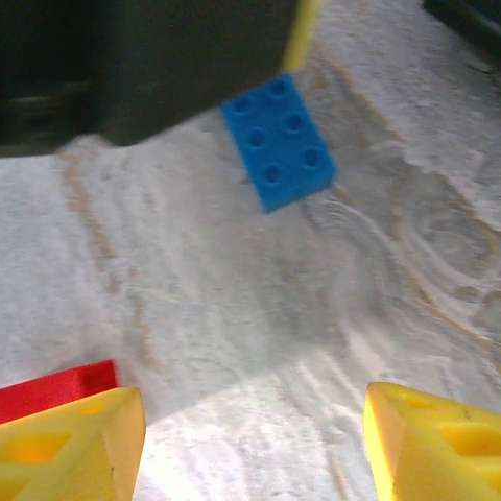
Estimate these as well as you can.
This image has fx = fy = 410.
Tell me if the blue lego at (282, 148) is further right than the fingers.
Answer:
Yes.
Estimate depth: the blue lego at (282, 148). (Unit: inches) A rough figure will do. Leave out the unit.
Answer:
6
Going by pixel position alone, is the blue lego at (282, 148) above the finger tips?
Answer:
Yes.
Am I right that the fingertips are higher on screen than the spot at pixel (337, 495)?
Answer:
Yes.
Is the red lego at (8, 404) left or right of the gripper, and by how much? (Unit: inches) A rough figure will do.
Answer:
3 left
